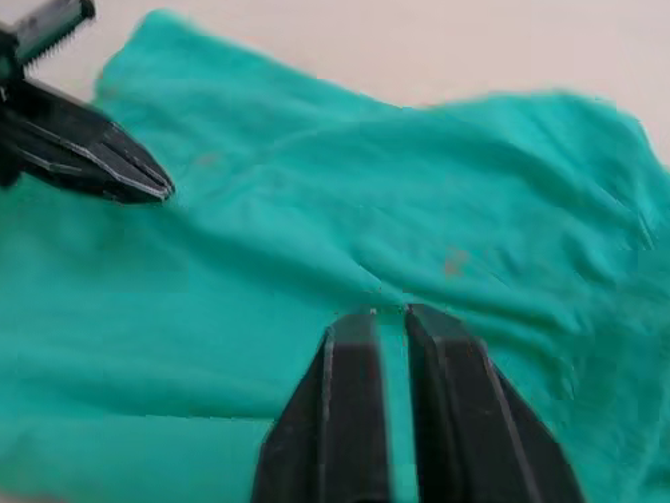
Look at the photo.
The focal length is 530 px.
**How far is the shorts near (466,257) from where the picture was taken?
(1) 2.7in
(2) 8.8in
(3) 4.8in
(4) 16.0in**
2

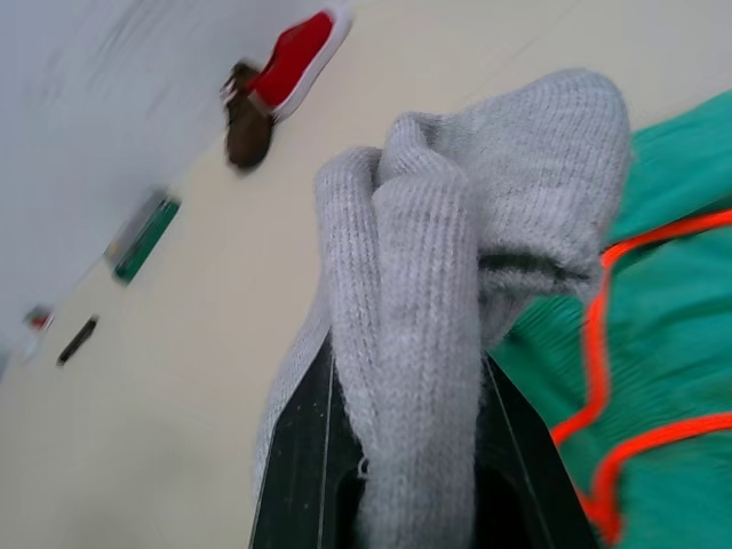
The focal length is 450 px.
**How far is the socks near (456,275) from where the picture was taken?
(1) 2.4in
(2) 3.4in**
1

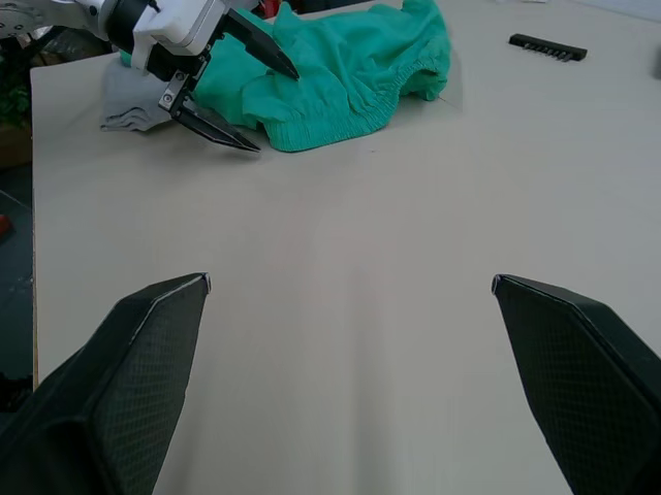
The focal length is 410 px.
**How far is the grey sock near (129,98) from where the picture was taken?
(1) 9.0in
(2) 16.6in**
2

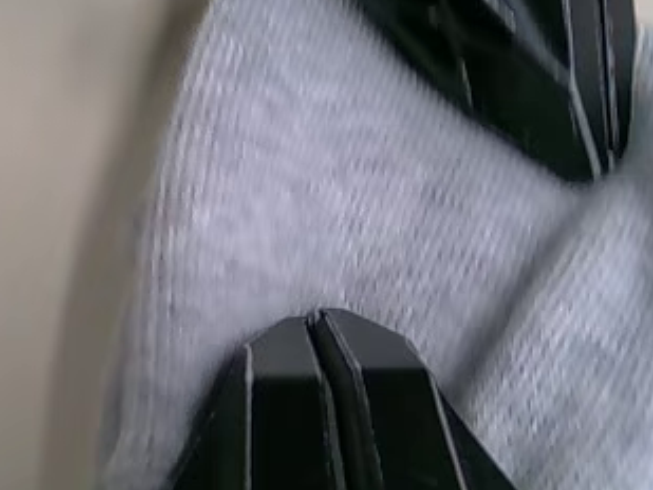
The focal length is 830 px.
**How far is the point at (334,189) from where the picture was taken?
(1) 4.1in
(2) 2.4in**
1

